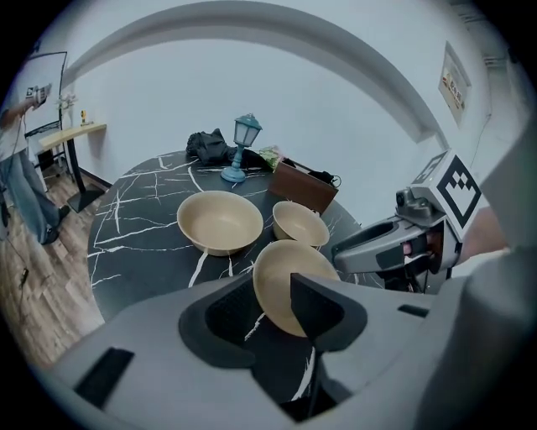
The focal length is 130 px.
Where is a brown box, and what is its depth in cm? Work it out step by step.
Pixel: (291, 184)
Opposite edges: (274, 173), (333, 198)
Apparent size = √((333 - 274)² + (198 - 173)²) = 64 px
Physical size ≈ 19.5 cm
Distance = focal length · physical size / apparent size = 130 · 19.5 / 64 = 39.6 cm
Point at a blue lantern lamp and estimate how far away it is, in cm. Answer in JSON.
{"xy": [247, 126], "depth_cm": 26.7}
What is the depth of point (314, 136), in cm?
58.3
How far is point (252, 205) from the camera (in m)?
0.204
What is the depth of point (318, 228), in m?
0.253
